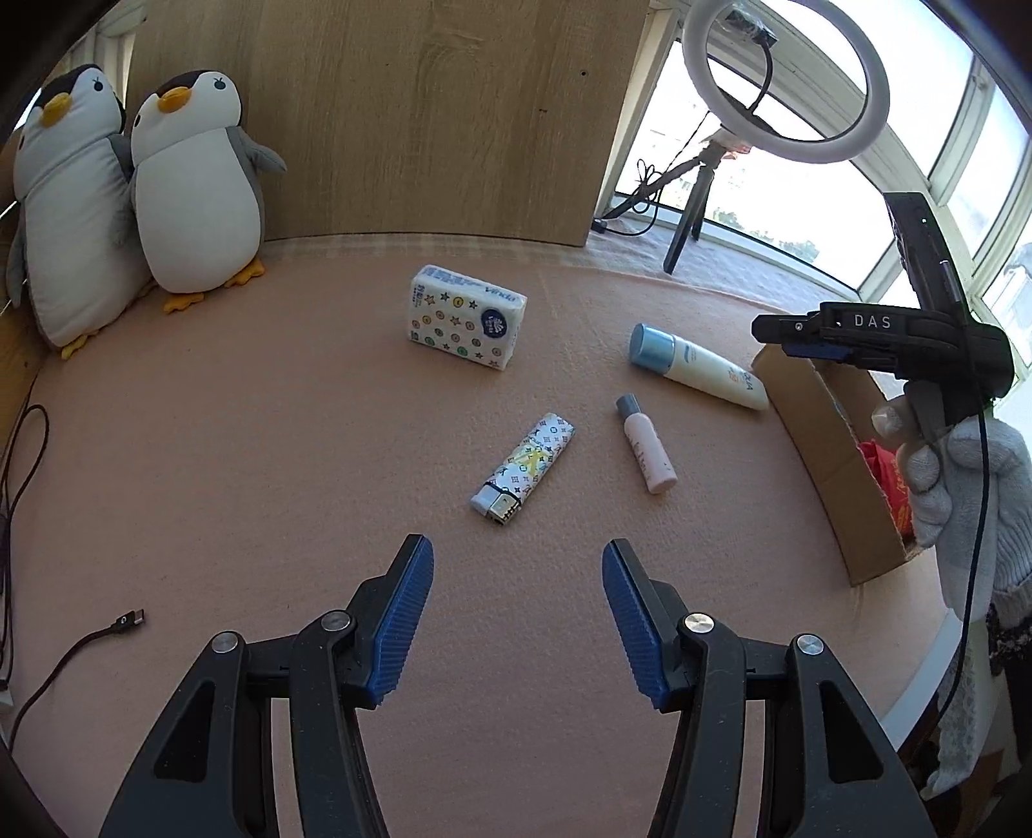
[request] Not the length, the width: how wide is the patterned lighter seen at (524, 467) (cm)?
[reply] 2.2
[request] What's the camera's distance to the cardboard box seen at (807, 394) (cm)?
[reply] 28.9
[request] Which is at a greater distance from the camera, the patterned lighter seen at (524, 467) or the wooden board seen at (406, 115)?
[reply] wooden board
